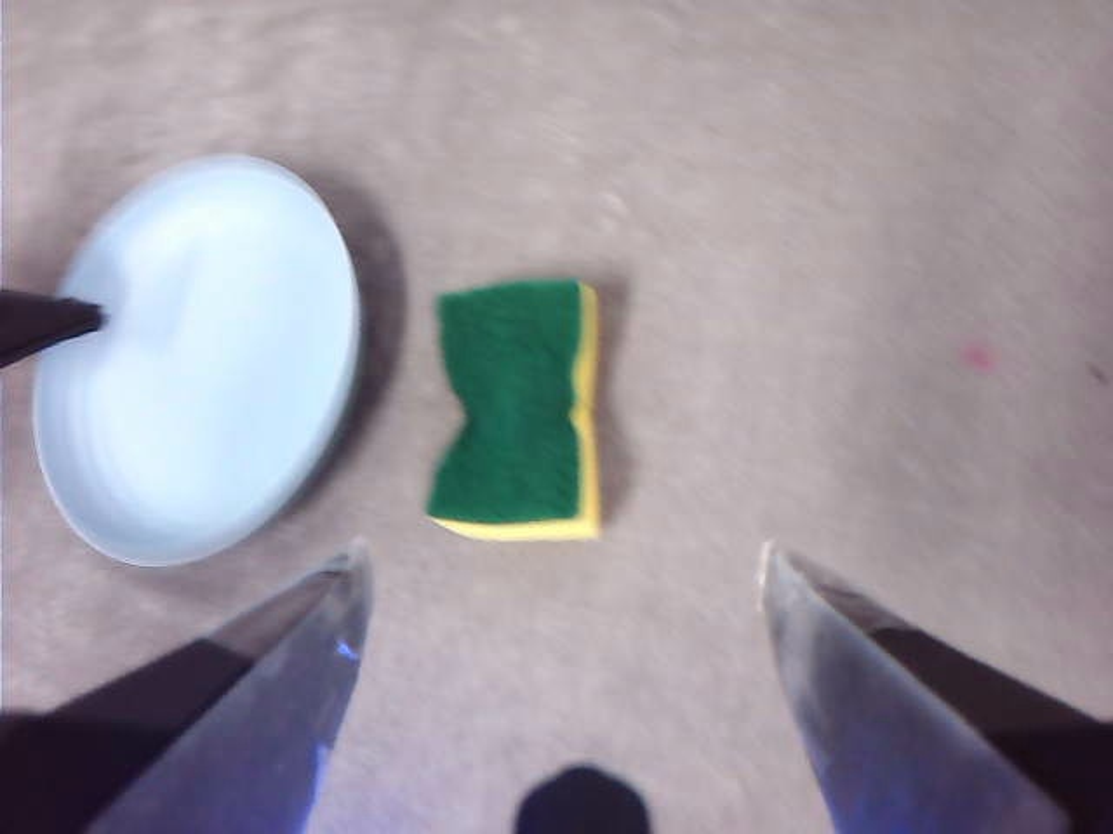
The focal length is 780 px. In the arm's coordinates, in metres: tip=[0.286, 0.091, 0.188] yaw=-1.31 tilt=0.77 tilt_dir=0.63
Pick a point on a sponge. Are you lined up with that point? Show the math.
Sponge: at (519, 343)
Spot straight below the gripper: (722, 634)
Gap right in the image ≈ -0.068 m
Gap up in the image ≈ 0.109 m
Image right, in the arm's axes = (cos(yaw), sin(yaw)) = (cos(-1.31), sin(-1.31)) = (0.258, -0.966)
Image up, in the arm's axes = (-sin(yaw), cos(yaw)) = (0.966, 0.258)
Move = gap right × image right + gap up × image up = -0.068 × (0.258, -0.966) + 0.109 × (0.966, 0.258) = (0.088, 0.094) m
Goal = tip + move = (0.286, 0.091) + (0.088, 0.094) = (0.374, 0.185) m
Distance to move = √(0.088² + 0.094²) = 0.129 m
Lined up (within 0.02 m)? 0.129 ≥ 0.02, so no
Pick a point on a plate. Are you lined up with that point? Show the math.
Plate: at (186, 417)
Spot straight below the gripper: (722, 634)
Gap right in the image ≈ -0.265 m
Gap up in the image ≈ 0.110 m
Image right, in the arm's axes = (cos(yaw), sin(yaw)) = (cos(-1.31), sin(-1.31)) = (0.258, -0.966)
Image up, in the arm's axes = (-sin(yaw), cos(yaw)) = (0.966, 0.258)
Move = gap right × image right + gap up × image up = -0.265 × (0.258, -0.966) + 0.110 × (0.966, 0.258) = (0.038, 0.284) m
Goal = tip + move = (0.286, 0.091) + (0.038, 0.284) = (0.324, 0.375) m
Distance to move = √(0.038² + 0.284²) = 0.287 m
Lined up (within 0.02 m)? 0.287 ≥ 0.02, so no
